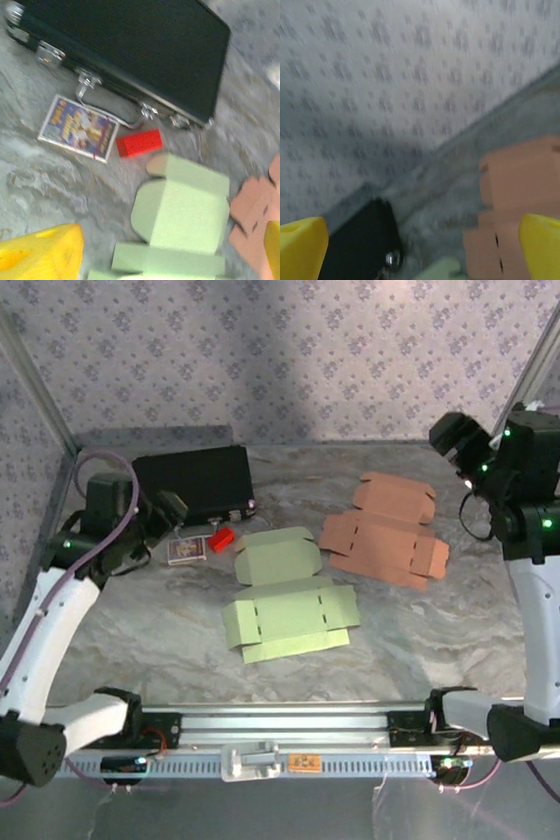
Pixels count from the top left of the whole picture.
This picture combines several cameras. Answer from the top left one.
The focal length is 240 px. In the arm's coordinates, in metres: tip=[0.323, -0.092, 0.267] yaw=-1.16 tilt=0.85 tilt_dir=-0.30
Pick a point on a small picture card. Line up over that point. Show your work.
Small picture card: pixel (78, 128)
Where the gripper would land: (51, 200)
Error right in the image: about 0.022 m
Error up in the image: about 0.092 m
Image right, in the arm's axes = (cos(yaw), sin(yaw)) = (cos(-1.16), sin(-1.16)) = (0.399, -0.917)
Image up, in the arm's axes = (-sin(yaw), cos(yaw)) = (0.917, 0.399)
Move = error right * image right + error up * image up = 0.022 * (0.399, -0.917) + 0.092 * (0.917, 0.399) = (0.093, 0.017) m
Target = tip + move = (0.323, -0.092) + (0.093, 0.017) = (0.416, -0.075) m
Distance to move = sqrt(0.093^2 + 0.017^2) = 0.095 m
Already lined up (within 0.02 m)? 0.095 >= 0.02, so no
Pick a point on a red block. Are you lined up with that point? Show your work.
Red block: pixel (139, 143)
Where the gripper would land: (51, 200)
Error right in the image: about 0.105 m
Error up in the image: about 0.080 m
Image right, in the arm's axes = (cos(yaw), sin(yaw)) = (cos(-1.16), sin(-1.16)) = (0.399, -0.917)
Image up, in the arm's axes = (-sin(yaw), cos(yaw)) = (0.917, 0.399)
Move = error right * image right + error up * image up = 0.105 * (0.399, -0.917) + 0.080 * (0.917, 0.399) = (0.115, -0.064) m
Target = tip + move = (0.323, -0.092) + (0.115, -0.064) = (0.438, -0.156) m
Distance to move = sqrt(0.115^2 + (-0.064)^2) = 0.132 m
Lined up (within 0.02 m)? 0.132 >= 0.02, so no
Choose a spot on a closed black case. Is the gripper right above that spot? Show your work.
Closed black case: pixel (129, 54)
Where the gripper would land: (51, 200)
Error right in the image: about 0.065 m
Error up in the image: about 0.185 m
Image right, in the arm's axes = (cos(yaw), sin(yaw)) = (cos(-1.16), sin(-1.16)) = (0.399, -0.917)
Image up, in the arm's axes = (-sin(yaw), cos(yaw)) = (0.917, 0.399)
Move = error right * image right + error up * image up = 0.065 * (0.399, -0.917) + 0.185 * (0.917, 0.399) = (0.196, 0.014) m
Target = tip + move = (0.323, -0.092) + (0.196, 0.014) = (0.519, -0.078) m
Distance to move = sqrt(0.196^2 + 0.014^2) = 0.196 m
Lined up (within 0.02 m)? 0.196 >= 0.02, so no
